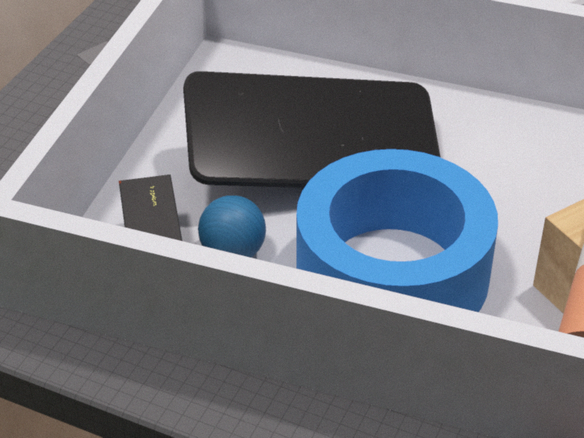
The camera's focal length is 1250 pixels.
Where along the depth axis is pixel (568,404), counting from the camera?
(A) 30.9 centimetres (B) 43.5 centimetres (C) 22.0 centimetres (D) 61.3 centimetres
D
Under 96 centimetres from the camera, the ball @ (232,226)?
(A) Yes (B) No
A
Which one's further back, the phone @ (296,125) or pixel (6,12)?
(A) pixel (6,12) (B) the phone @ (296,125)
A
